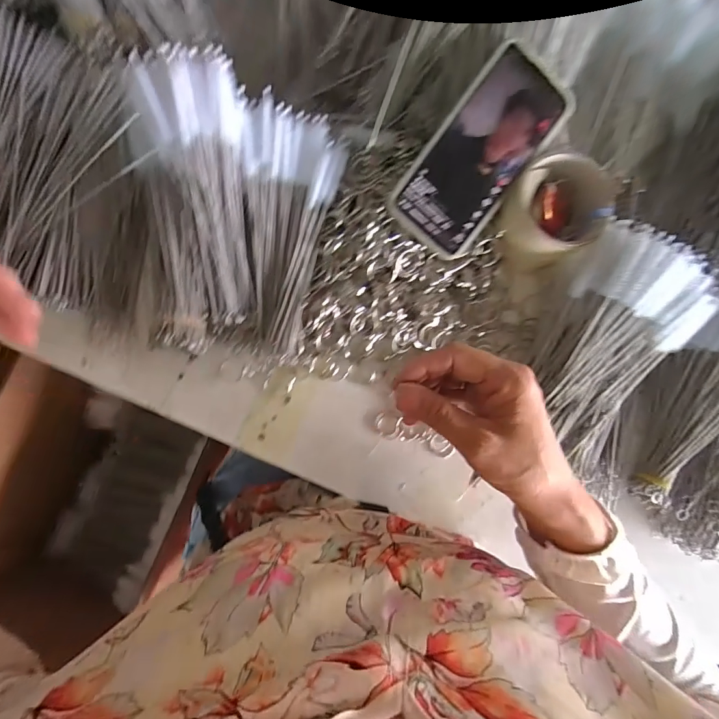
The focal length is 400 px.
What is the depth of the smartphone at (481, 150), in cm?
33.6
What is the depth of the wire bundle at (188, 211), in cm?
32.8
